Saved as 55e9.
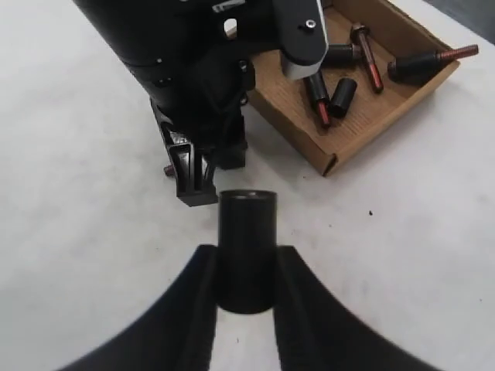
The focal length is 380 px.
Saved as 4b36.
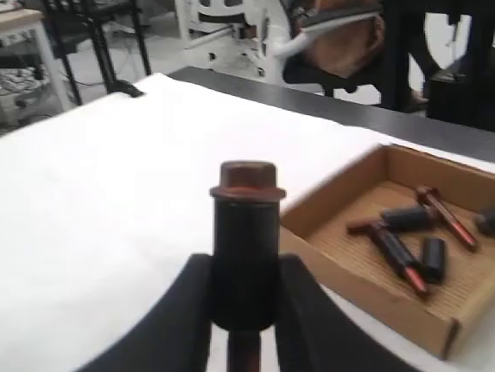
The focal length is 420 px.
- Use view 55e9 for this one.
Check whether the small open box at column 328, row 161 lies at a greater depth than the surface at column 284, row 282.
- yes
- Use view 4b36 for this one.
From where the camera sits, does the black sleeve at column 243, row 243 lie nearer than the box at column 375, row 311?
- yes
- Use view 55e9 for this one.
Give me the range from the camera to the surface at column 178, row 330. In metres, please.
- Along the camera's viewing axis, the surface at column 178, row 330 is 0.07 metres out.
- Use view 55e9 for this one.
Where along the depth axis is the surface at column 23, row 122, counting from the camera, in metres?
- The distance between the camera and the surface at column 23, row 122 comes out to 0.34 metres.
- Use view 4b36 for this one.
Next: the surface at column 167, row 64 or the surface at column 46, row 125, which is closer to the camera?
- Looking at the surface at column 167, row 64 and the surface at column 46, row 125, the camera sits closer to the surface at column 46, row 125.
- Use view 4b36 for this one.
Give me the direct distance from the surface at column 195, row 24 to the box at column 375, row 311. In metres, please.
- In the real scene, the surface at column 195, row 24 and the box at column 375, row 311 are separated by 3.38 metres, point to point.
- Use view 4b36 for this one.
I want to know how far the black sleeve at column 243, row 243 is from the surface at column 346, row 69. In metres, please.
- Taking depth into account, the black sleeve at column 243, row 243 and the surface at column 346, row 69 are 1.45 metres apart.
